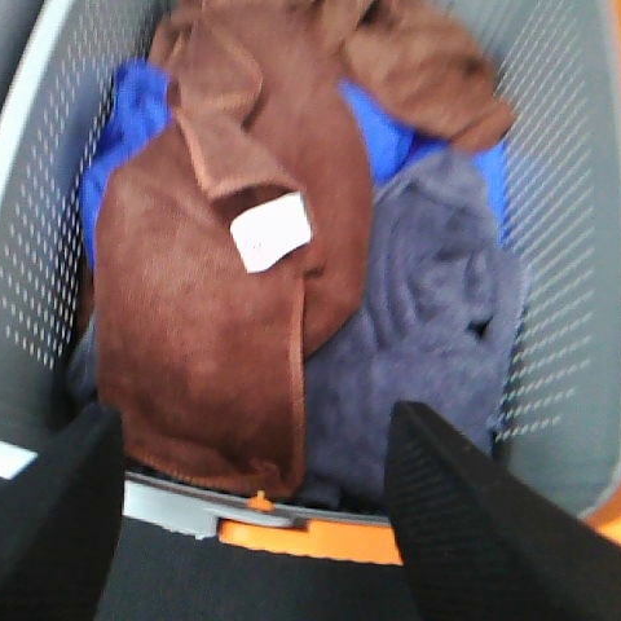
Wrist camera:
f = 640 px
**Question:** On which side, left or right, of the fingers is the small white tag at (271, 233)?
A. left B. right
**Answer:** B.

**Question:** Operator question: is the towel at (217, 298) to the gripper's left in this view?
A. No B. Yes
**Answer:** B.

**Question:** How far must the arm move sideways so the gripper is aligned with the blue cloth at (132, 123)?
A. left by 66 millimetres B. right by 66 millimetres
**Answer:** A.

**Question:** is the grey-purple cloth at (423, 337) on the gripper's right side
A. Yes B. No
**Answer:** A.

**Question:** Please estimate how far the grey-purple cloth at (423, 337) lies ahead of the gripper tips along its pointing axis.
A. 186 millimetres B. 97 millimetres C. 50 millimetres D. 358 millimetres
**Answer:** A.

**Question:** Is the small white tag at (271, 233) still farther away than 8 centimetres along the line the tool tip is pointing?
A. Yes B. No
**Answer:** A.

